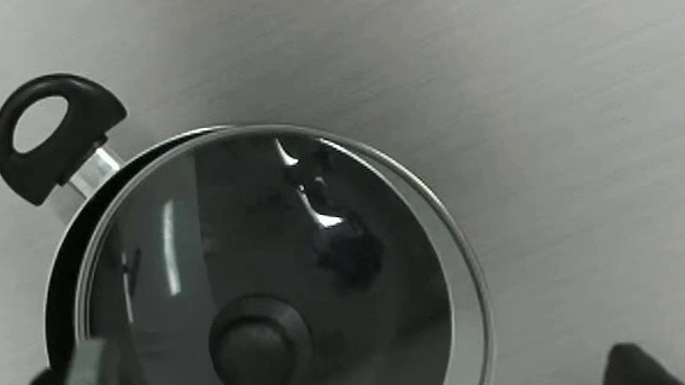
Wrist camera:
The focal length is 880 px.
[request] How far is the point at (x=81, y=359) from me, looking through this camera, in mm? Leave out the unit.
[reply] 143
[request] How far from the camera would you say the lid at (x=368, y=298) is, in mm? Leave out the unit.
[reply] 553
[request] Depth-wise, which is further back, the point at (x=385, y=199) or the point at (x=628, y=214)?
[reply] point at (x=628, y=214)
